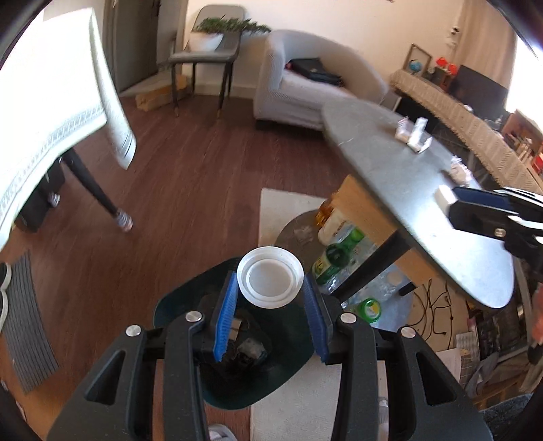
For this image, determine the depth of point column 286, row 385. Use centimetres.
45.7 centimetres

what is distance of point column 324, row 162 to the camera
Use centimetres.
111.1 centimetres

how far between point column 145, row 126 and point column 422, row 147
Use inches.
56.1 inches

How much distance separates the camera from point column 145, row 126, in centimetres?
106.3 centimetres

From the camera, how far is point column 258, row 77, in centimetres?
134.9 centimetres

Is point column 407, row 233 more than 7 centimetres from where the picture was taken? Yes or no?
Yes

